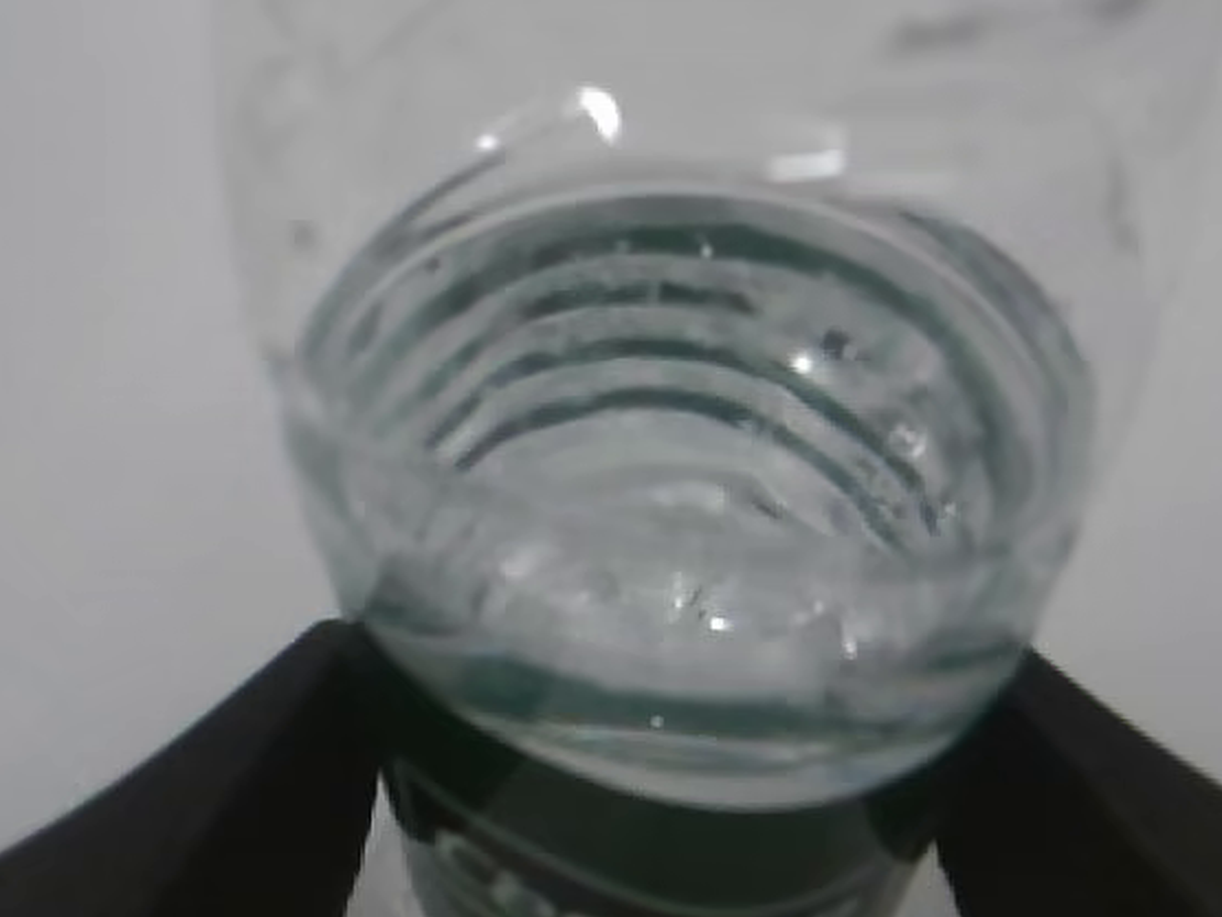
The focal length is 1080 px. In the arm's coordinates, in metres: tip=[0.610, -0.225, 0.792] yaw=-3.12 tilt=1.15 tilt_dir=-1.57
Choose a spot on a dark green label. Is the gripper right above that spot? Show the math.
Dark green label: pixel (647, 907)
Spot straight below the gripper: (627, 795)
Error right in the picture ≈ -0.001 m
Error up in the picture ≈ -0.035 m
Picture right, in the arm's axes = (cos(yaw), sin(yaw)) = (cos(-3.12), sin(-3.12)) = (-1.000, -0.022)
Picture up, in the arm's axes = (-sin(yaw), cos(yaw)) = (0.022, -1.000)
Move = error right * picture right + error up * picture up = -0.001 * (-1.000, -0.022) + (-0.035) * (0.022, -1.000) = (0.000, 0.035) m
Goal = tip + move = (0.610, -0.225) + (0.000, 0.035) = (0.610, -0.190) m
Length of the move = sqrt(0.000^2 + 0.035^2) = 0.035 m
Lined up (within 0.02 m)? 0.035 >= 0.02, so no
